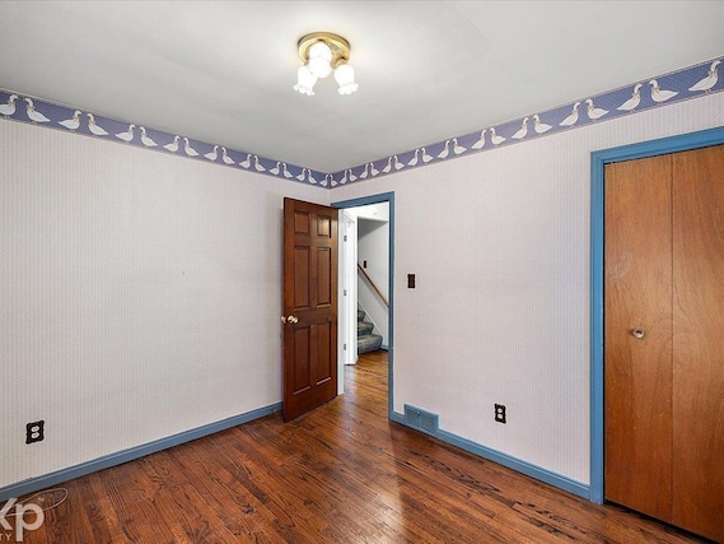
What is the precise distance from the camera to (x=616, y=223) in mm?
1990

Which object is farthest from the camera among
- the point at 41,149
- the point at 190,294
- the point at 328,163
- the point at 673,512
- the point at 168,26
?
the point at 328,163

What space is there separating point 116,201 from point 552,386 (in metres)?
3.23

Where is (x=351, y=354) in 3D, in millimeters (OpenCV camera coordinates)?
(-143, 1183, 4958)

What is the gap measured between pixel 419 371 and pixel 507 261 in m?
1.20

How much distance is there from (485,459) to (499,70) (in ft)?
8.30

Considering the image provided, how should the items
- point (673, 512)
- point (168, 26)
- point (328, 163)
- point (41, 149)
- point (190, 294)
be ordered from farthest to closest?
point (328, 163) > point (190, 294) > point (41, 149) > point (673, 512) > point (168, 26)

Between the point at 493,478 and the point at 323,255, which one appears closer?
the point at 493,478

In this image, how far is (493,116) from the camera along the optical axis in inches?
92.7

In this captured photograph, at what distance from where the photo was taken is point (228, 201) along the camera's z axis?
3065 millimetres

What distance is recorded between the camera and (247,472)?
7.81ft

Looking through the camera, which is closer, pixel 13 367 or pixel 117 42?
pixel 117 42

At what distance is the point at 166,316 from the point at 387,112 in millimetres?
2226

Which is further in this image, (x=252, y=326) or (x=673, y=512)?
(x=252, y=326)

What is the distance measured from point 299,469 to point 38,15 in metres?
2.74

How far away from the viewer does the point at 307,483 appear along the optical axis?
2245 millimetres

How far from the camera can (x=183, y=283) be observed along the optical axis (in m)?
2.80

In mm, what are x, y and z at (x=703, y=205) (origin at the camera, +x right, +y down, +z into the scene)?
(1721, -333, 1736)

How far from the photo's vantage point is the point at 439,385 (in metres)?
2.85

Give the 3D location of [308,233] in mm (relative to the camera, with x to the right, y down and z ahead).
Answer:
(-519, -369, 3386)

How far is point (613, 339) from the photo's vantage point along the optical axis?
6.58 ft

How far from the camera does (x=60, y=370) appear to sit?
2.25 metres

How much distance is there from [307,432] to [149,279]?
1760mm
